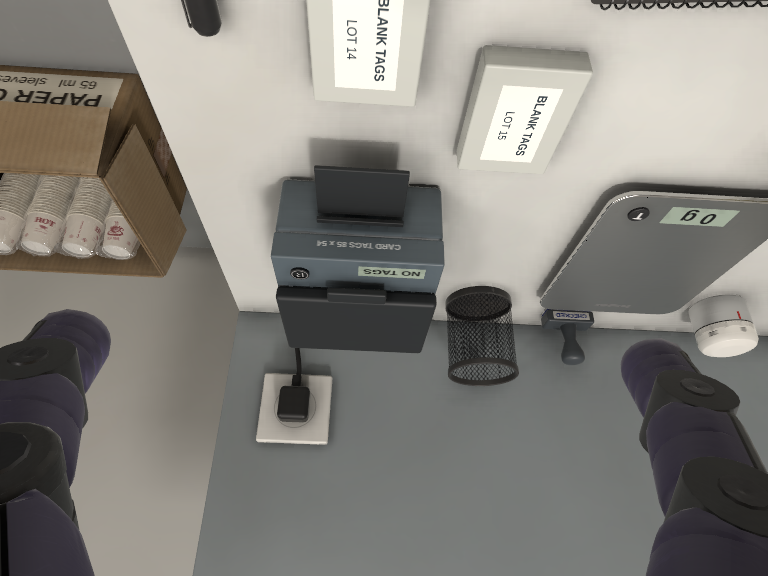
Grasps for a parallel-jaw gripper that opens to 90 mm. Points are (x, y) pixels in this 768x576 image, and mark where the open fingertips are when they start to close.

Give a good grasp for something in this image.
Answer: [[454, 106], [576, 113]]

